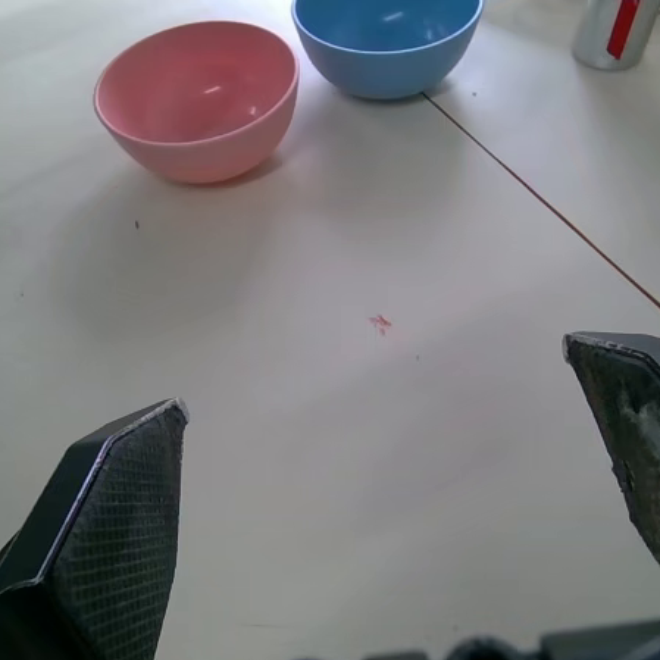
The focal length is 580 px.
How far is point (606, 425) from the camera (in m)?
0.09
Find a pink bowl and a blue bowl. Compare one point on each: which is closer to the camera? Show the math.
Pink bowl: at (197, 99), depth ≈ 40.8 cm
Blue bowl: at (399, 66), depth ≈ 37.1 cm
Compare the depths: 37.1 < 40.8
Closer to the camera: blue bowl
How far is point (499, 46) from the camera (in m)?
0.43
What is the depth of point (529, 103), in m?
0.39
